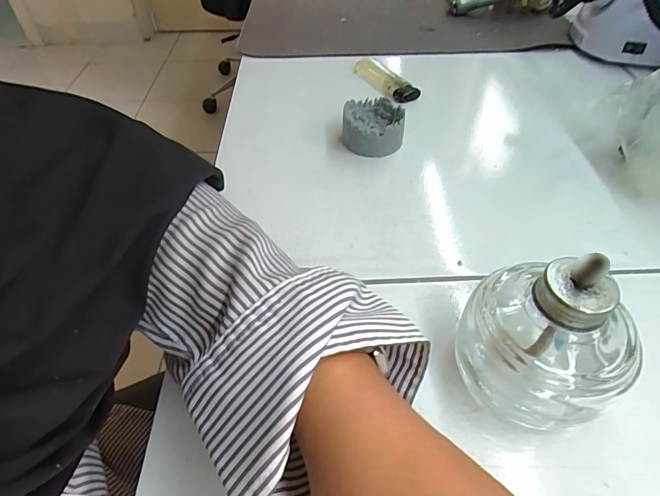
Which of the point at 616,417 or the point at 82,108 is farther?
the point at 82,108

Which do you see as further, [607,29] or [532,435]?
[607,29]

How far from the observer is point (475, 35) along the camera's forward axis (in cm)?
46.8

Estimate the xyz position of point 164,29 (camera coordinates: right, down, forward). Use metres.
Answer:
(-0.782, -1.027, 1.967)

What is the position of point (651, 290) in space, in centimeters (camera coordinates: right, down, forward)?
(18.9, 2.5, 24.6)

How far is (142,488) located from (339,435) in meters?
0.11

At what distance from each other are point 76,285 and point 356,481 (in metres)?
0.13

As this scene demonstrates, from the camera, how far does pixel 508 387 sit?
0.20 meters

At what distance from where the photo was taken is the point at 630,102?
29.6 centimetres

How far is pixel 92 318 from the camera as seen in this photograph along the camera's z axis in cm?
17.4

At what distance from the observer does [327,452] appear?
138 mm

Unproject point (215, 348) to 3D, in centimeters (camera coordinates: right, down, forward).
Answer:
(-4.5, 4.0, 16.4)

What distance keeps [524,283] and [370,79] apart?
277 millimetres

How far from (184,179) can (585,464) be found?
0.781 feet

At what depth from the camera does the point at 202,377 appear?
0.16m

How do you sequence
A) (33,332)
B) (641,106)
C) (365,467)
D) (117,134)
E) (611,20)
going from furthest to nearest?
(611,20), (641,106), (117,134), (33,332), (365,467)

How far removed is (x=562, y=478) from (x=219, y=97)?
1.72 meters

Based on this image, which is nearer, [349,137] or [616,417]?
[616,417]

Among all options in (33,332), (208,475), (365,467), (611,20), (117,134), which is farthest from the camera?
(611,20)

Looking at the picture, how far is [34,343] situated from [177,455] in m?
0.08

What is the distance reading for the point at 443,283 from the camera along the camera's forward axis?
255 mm

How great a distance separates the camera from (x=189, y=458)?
0.624ft

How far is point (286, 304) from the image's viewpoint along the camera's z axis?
0.17m
